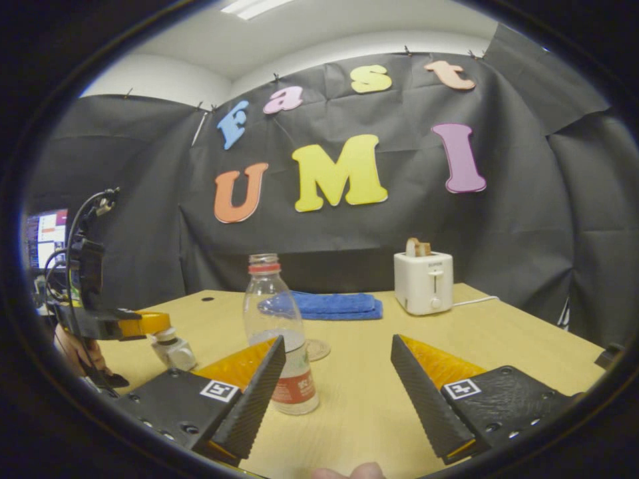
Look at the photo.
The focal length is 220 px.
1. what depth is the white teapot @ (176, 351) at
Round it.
0.26 m
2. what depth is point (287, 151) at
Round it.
0.90 m
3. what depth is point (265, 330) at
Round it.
0.18 m
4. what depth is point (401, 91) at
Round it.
0.71 m
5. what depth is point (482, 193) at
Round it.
0.58 m
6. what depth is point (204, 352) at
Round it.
0.34 m
